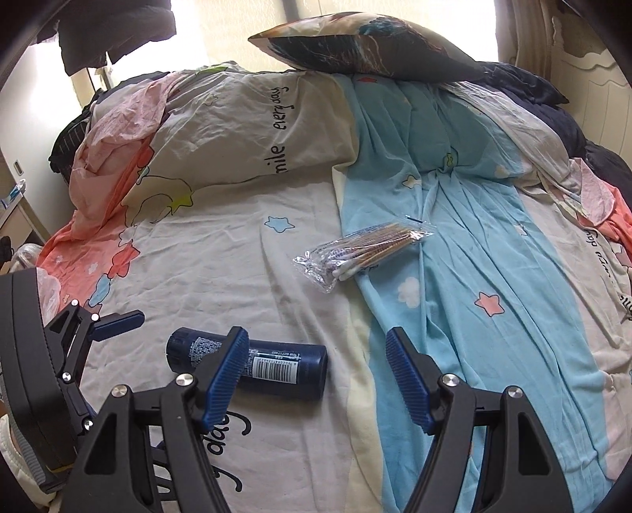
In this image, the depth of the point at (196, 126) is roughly 304 mm.
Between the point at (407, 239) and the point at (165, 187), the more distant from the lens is the point at (165, 187).
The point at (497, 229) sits 230 mm from the camera.
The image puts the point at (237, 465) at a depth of 131 mm.
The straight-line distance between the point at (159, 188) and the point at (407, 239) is 408 mm.
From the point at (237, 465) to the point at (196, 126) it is 435 mm.
